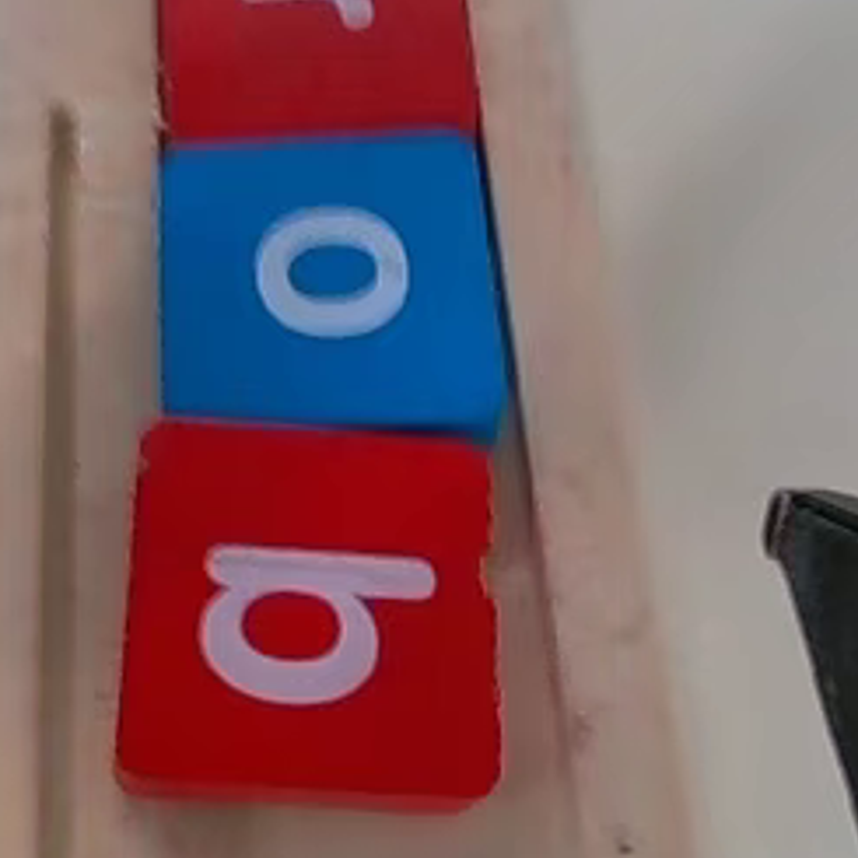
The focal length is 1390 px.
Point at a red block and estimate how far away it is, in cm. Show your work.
Pixel: (313, 614)
Edges: (305, 799), (332, 432)
Size in the image = √((332 − 305)² + (799 − 432)²) = 368 px
Physical size ≈ 3.4 cm
Depth = focal length × physical size ÷ size in the image = 1390 × 3.4 ÷ 368 = 12.8 cm
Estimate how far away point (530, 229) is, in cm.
15.1
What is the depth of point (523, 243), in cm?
15.0
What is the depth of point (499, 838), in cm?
12.5
